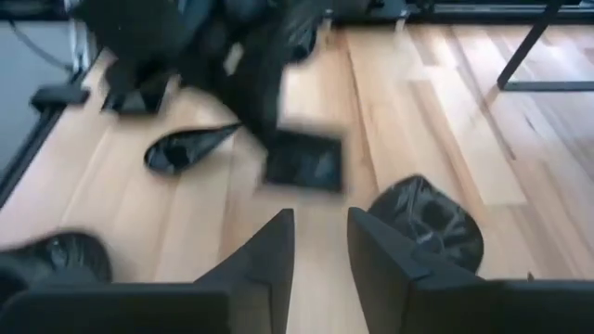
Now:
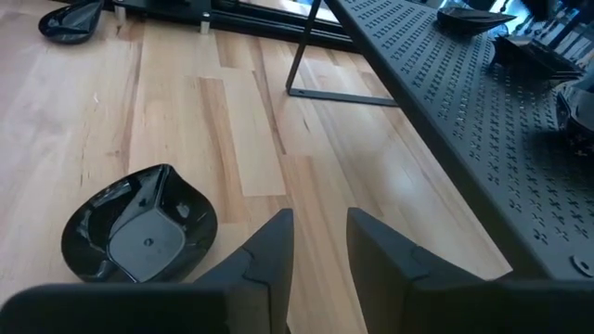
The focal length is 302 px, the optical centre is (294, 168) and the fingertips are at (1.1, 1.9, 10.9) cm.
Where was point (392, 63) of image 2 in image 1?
out of view
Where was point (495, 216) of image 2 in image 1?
out of view
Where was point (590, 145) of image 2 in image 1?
out of view
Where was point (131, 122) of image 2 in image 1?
[364, 131]
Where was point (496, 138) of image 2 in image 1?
out of view
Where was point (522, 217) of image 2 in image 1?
out of view
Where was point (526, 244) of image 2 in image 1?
out of view
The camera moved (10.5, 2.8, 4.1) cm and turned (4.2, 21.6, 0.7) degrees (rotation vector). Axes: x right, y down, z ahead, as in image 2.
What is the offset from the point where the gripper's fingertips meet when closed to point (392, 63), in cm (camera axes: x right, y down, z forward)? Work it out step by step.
Match in image 1: out of view, so can't triangulate
Estimated depth ≈ 21.0 cm
Right of the camera = (x − centre x) × depth / focal length = (392 − 294) × 21.0 / 302 = 6.8 cm
Down from the camera = (y − centre y) × depth / focal length = (63 − 168) × 21.0 / 302 = -7.3 cm
Offset = (right, down, depth) − fingertips = (6.8, -7.3, 21.0) − (1.1, 1.9, 10.9) = (5.7, -9.2, 10.1) cm
Is that point where the fingertips would close? no
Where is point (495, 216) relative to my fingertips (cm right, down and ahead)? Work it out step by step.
Match in image 1: out of view, so can't triangulate
Estimated depth ≈ 13.7 cm
Right of the camera = (x − centre x) × depth / focal length = (495 − 294) × 13.7 / 302 = 9.1 cm
Down from the camera = (y − centre y) × depth / focal length = (216 − 168) × 13.7 / 302 = 2.2 cm
Offset = (right, down, depth) − fingertips = (9.1, 2.2, 13.7) − (1.1, 1.9, 10.9) = (8.0, 0.3, 2.8) cm
Is that point where the fingertips would close? no
